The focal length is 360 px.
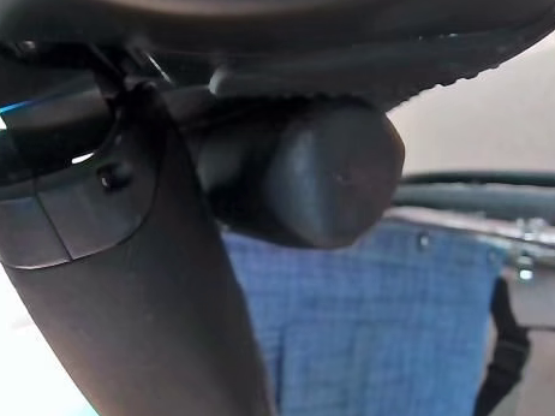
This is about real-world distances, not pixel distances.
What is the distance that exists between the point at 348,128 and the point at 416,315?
309mm

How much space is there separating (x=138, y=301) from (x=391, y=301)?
29.0cm

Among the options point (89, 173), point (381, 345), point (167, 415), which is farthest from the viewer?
point (381, 345)

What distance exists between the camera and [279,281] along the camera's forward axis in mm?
251

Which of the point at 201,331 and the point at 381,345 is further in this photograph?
the point at 381,345

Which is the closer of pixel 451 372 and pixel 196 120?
pixel 196 120

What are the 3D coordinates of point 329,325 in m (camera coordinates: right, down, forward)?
(0.039, 0.090, 0.276)

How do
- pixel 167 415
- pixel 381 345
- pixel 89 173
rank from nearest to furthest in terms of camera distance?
pixel 89 173, pixel 167 415, pixel 381 345

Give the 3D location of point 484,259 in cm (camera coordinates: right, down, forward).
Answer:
(21.6, 5.5, 40.6)

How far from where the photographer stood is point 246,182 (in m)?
0.08

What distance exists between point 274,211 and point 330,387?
9.61 inches

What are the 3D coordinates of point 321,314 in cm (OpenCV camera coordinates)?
(3.2, 8.0, 27.2)

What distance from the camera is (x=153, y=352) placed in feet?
0.23

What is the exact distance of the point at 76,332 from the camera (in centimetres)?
6.0

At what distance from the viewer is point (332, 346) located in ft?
0.90

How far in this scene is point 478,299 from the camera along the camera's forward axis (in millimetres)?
395

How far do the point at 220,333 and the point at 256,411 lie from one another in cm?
2.7

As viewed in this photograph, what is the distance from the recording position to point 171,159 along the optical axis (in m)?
0.06

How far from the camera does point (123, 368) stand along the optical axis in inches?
2.66

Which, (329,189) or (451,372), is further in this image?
(451,372)

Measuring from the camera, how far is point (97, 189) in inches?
2.09
